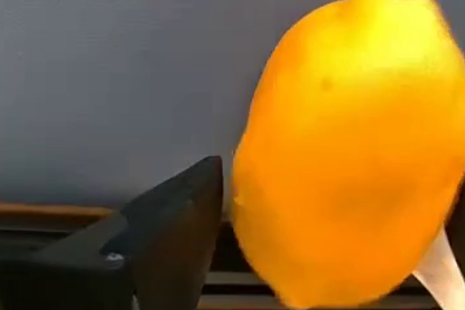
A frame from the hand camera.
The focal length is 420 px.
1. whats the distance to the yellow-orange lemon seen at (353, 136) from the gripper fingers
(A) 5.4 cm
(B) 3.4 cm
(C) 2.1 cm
(B)
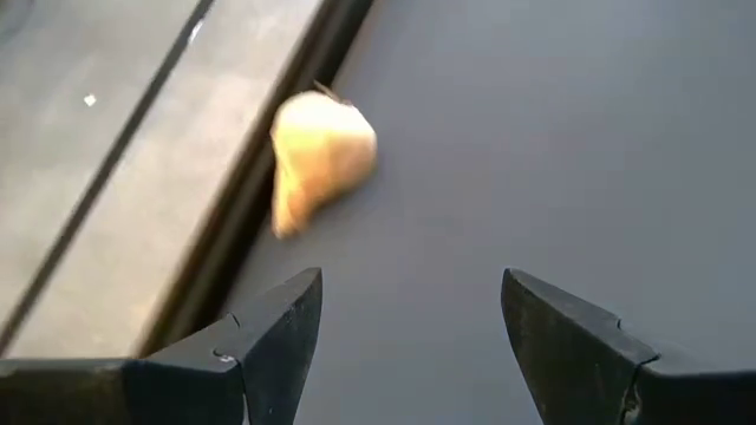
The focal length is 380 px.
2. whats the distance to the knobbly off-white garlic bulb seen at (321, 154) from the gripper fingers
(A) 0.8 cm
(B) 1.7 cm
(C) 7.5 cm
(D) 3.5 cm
(C)
